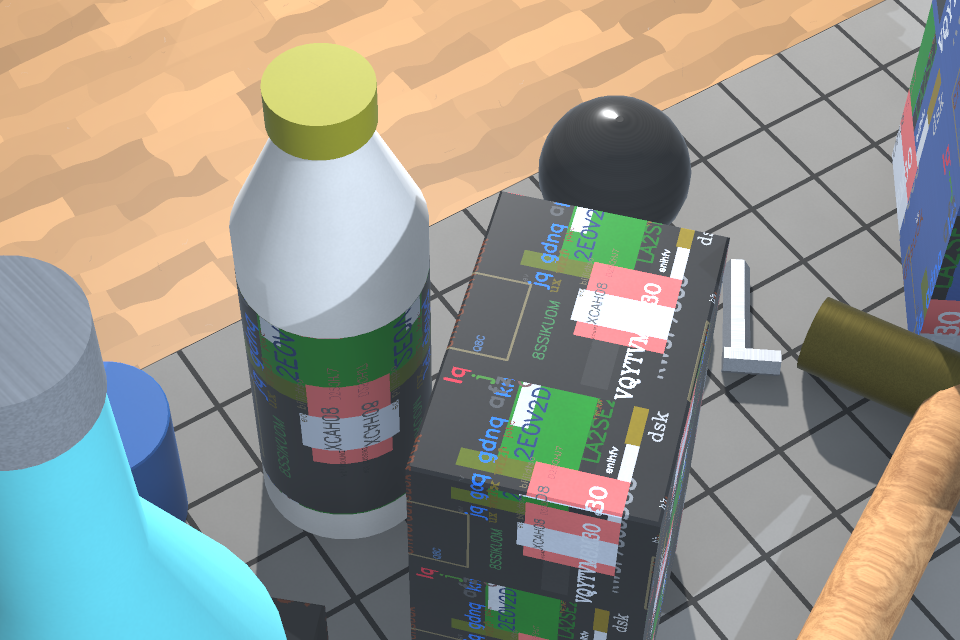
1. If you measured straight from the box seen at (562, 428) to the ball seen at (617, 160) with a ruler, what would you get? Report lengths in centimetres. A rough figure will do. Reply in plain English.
Taking depth into account, the box seen at (562, 428) and the ball seen at (617, 160) are 22 cm apart.
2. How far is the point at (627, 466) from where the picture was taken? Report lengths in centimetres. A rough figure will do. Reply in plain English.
From where the picture was taken, the point at (627, 466) is about 46 cm away.
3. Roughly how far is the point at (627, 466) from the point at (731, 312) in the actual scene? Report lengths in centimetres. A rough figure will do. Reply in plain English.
Measured in 3D, the distance from the point at (627, 466) to the point at (731, 312) is 23 cm.
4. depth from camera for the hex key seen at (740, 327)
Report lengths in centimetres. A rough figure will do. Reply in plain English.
Relative to the camera, the hex key seen at (740, 327) sits at a depth of 67 cm.
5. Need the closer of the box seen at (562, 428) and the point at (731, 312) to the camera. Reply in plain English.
In the depth comparison of the box seen at (562, 428) and the point at (731, 312), the closer one is the box seen at (562, 428).
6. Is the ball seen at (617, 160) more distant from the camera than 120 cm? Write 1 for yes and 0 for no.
0
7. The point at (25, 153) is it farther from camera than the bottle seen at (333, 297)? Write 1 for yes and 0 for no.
1
